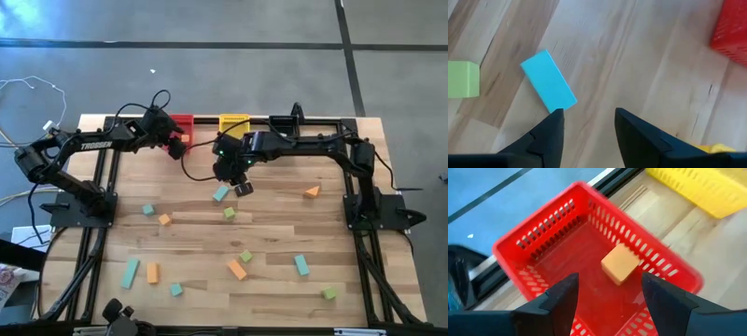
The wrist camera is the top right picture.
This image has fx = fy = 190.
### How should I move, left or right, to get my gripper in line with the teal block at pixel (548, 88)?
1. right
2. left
2

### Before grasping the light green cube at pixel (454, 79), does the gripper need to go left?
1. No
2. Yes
2

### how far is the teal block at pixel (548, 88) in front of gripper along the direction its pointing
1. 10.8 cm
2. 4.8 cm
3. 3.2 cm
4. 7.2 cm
4

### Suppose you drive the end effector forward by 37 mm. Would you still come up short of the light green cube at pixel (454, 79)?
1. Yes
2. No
1

